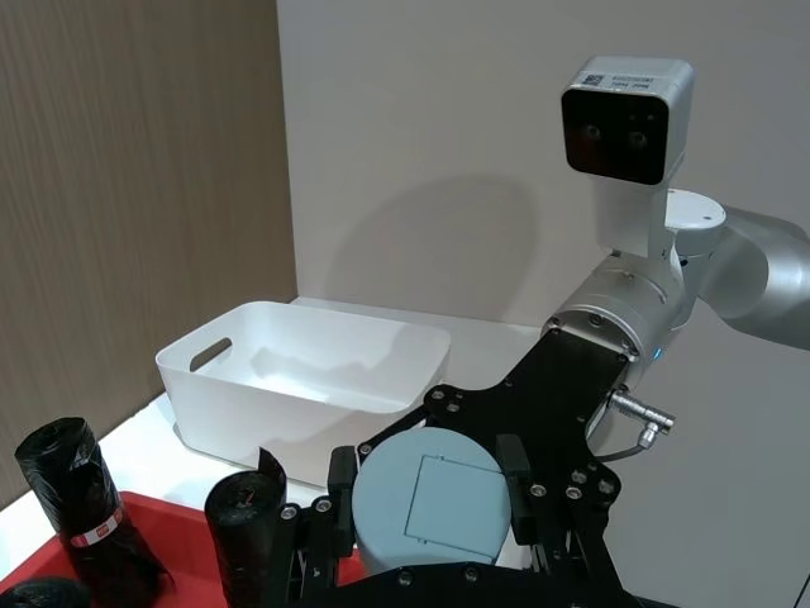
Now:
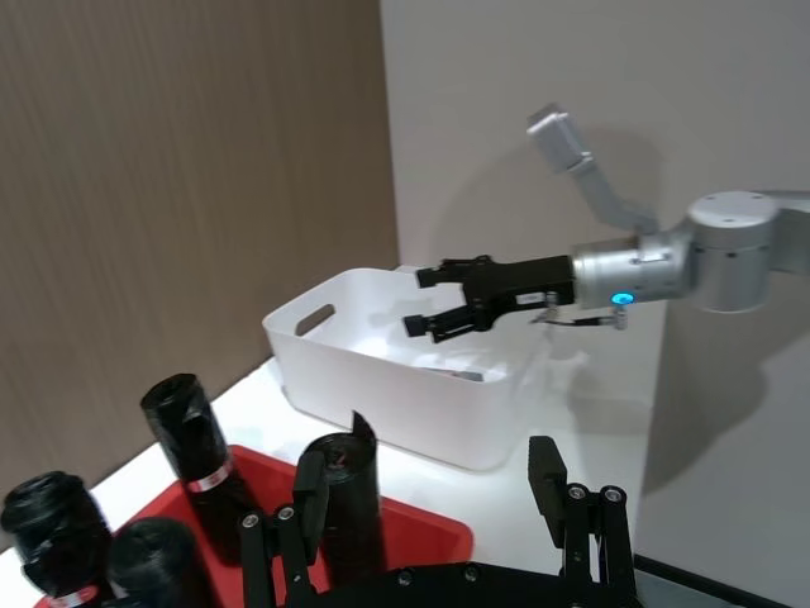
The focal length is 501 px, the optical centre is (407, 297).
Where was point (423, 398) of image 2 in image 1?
[326, 431]
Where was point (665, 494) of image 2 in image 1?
hidden
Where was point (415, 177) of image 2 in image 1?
[314, 210]
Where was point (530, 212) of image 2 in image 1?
[425, 247]
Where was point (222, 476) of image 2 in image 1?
[111, 527]
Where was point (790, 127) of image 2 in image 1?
hidden
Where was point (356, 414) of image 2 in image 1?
[262, 451]
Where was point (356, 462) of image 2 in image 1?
[265, 500]
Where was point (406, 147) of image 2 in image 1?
[305, 180]
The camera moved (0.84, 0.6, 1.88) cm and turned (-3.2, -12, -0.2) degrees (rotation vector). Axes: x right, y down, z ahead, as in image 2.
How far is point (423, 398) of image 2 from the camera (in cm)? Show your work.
Same point in image 1: (326, 431)
Lens distortion: small
Without the rotation = (326, 431) rotated by (3.2, 12, 0.2) degrees = (432, 400)
Shift in x = 432 - 423 = 9 px, too small to triangulate
Depth by eye ≈ 46.8 cm
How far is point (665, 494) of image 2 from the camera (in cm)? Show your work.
Same point in image 1: hidden, so can't triangulate
Depth by eye ≈ 96.5 cm
